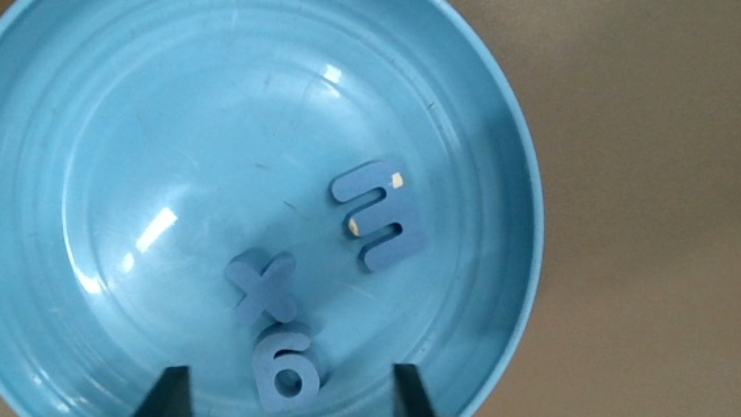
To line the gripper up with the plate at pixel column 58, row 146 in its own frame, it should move 8cm left and 8cm up.
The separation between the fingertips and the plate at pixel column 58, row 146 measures 12cm.
